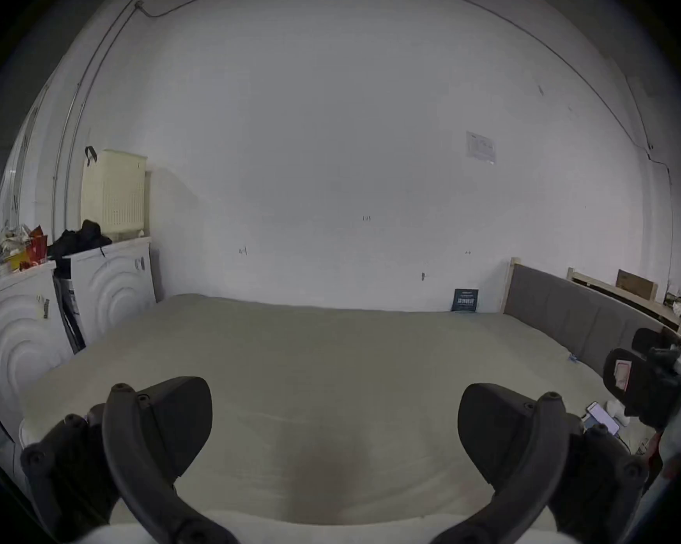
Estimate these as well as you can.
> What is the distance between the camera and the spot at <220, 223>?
approx. 106.5cm
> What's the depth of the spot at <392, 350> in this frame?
approx. 73.7cm
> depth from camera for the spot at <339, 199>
approx. 105.7cm
